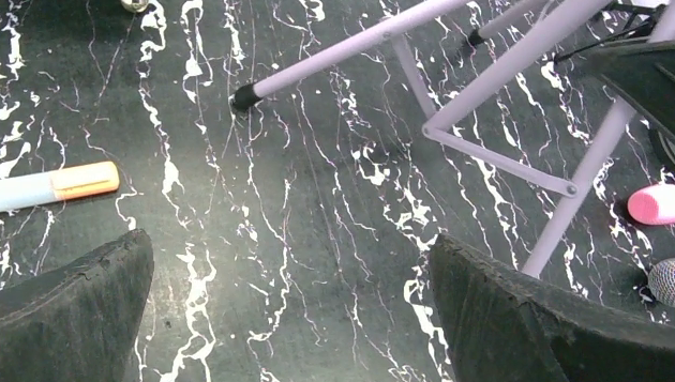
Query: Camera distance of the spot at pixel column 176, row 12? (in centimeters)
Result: Around 42.7 cm
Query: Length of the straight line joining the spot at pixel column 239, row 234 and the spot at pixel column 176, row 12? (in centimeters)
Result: Around 22.5 cm
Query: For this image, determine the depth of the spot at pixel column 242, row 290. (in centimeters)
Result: Around 36.2 cm
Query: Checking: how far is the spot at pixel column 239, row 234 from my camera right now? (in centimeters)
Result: Around 37.6 cm
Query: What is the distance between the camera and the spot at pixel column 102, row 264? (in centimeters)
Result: Around 10.7 cm
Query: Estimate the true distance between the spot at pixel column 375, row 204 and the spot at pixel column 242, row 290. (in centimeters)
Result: Around 14.7 cm
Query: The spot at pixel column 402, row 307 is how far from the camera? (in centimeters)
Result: Around 41.0 cm
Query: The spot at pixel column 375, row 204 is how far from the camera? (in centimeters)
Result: Around 43.6 cm
